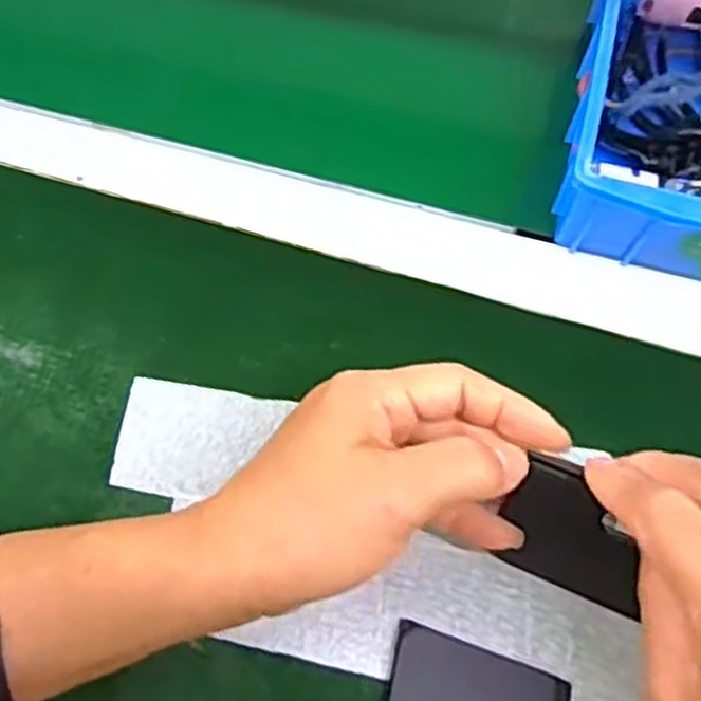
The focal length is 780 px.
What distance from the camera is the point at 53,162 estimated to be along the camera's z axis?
0.410m

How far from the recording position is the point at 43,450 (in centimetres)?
34.4

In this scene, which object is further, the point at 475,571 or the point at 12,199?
the point at 12,199

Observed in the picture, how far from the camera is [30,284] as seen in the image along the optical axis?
1.245ft

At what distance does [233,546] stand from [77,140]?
26.1cm

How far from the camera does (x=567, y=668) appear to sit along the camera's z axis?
33.9 cm

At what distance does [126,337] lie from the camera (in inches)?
14.68

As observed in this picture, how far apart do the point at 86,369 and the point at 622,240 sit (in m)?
0.255

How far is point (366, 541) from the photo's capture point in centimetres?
26.9

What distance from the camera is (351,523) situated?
0.268 metres

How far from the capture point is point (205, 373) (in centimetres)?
37.2

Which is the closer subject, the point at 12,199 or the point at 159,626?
the point at 159,626

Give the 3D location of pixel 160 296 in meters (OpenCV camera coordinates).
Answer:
(-0.097, -0.028, 0.383)

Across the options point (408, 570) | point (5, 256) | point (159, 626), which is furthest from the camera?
point (5, 256)

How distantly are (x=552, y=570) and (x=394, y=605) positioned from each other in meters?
0.060

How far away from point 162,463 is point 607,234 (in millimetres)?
228

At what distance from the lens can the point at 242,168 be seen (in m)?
0.415

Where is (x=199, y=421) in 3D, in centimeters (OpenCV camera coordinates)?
(-7.1, 3.0, 36.0)

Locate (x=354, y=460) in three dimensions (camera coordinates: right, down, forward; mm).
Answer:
(-2, 33, 276)

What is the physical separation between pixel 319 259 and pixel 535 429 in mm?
138

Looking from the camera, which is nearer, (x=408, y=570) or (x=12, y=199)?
(x=408, y=570)

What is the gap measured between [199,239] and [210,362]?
0.224 feet

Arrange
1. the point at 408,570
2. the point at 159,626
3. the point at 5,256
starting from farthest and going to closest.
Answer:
the point at 5,256 → the point at 408,570 → the point at 159,626
